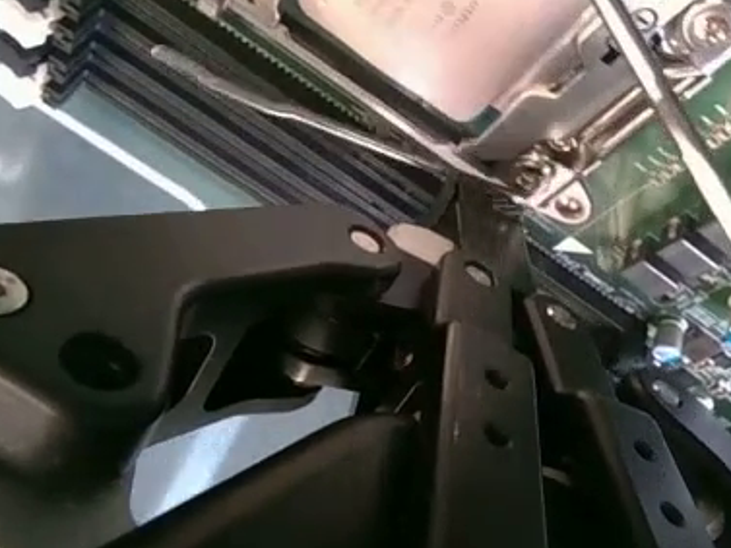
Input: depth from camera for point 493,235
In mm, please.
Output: It's about 144 mm away.
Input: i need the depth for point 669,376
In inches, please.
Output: 7 in.
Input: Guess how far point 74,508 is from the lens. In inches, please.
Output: Somewhere near 3 in.
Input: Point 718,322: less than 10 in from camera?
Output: Yes.
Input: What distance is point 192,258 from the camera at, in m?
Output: I'd say 0.09 m.
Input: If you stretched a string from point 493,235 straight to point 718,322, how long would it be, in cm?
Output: They're about 6 cm apart.
